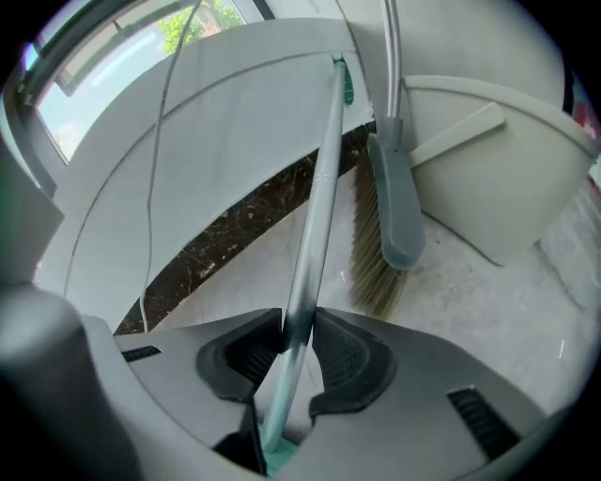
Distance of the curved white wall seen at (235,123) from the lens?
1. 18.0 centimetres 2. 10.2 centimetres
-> 1
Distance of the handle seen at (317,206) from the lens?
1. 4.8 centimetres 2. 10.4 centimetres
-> 2
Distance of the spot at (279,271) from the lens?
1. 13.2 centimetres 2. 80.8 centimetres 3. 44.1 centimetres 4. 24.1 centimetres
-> 4
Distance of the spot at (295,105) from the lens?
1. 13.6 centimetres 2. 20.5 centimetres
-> 2
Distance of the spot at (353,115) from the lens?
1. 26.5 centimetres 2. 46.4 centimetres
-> 1
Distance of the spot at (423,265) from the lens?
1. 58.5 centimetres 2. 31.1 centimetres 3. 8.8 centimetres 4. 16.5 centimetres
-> 4
